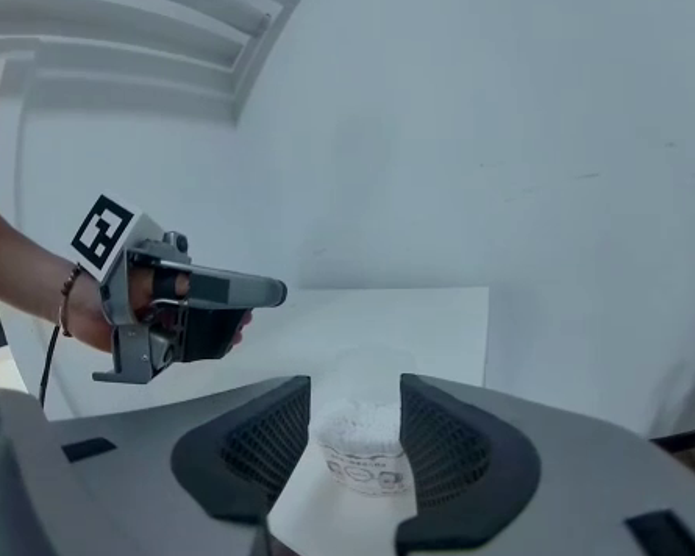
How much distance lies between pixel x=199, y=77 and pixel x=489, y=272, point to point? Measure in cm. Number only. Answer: 143.6
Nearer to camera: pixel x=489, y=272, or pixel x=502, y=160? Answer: pixel x=502, y=160
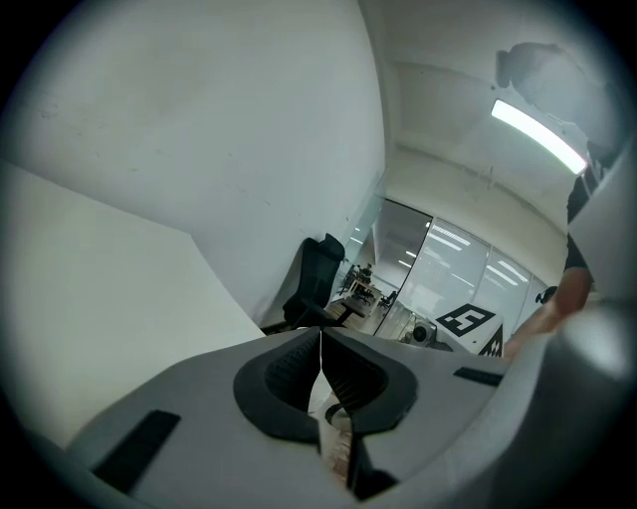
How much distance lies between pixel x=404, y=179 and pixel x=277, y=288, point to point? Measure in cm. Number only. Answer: 266.9
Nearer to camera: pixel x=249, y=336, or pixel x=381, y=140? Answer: pixel x=249, y=336
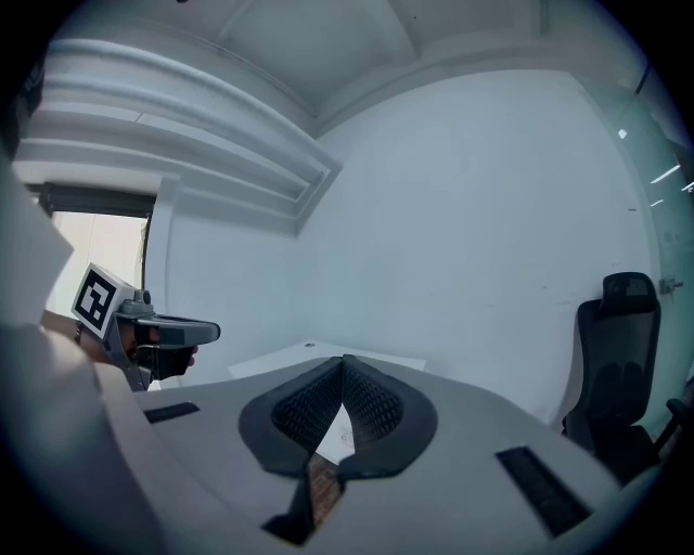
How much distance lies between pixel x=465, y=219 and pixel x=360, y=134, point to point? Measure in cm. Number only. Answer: 95.2
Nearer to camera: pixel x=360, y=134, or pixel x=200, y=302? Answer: pixel x=200, y=302
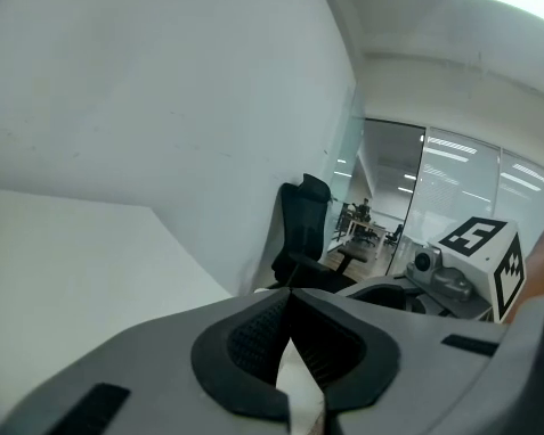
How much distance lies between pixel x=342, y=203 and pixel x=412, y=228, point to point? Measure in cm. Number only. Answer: 99.4
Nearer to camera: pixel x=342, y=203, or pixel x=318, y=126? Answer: pixel x=318, y=126
